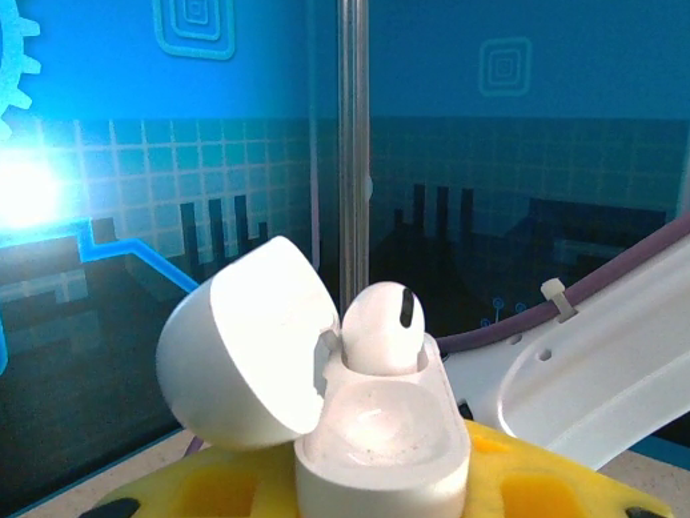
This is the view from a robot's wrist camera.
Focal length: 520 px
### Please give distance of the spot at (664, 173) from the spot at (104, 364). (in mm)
711 millimeters

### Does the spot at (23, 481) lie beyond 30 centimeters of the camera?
yes

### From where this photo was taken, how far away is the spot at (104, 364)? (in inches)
24.9 inches

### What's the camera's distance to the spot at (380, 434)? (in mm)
62 millimeters

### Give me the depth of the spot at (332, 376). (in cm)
7.3 centimeters

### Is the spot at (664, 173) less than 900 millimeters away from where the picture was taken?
yes

